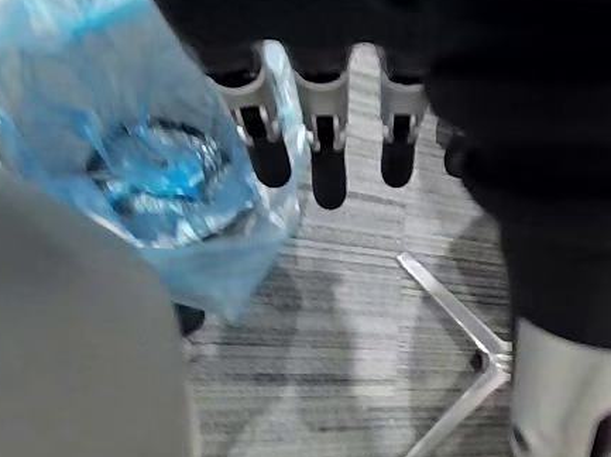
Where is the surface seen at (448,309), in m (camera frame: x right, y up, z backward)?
(0.227, -0.128, -0.644)

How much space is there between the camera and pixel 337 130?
160 mm

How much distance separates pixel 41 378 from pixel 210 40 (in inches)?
5.32

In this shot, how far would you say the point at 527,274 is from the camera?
0.187ft

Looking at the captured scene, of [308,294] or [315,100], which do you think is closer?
[315,100]

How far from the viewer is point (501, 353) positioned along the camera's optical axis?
62.1 cm

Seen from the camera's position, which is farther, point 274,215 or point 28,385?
point 274,215

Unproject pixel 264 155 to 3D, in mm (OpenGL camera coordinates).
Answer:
(-14, 26, -165)

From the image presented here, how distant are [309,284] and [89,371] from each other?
0.463 meters

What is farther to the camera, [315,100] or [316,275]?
[316,275]

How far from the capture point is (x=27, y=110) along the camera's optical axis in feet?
1.287

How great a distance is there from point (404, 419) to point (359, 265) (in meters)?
0.250

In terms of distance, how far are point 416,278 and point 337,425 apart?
0.252m

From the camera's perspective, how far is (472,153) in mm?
59

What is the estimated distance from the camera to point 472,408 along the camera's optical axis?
61.3 centimetres

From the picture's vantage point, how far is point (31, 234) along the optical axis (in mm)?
190

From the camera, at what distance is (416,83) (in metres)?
0.141
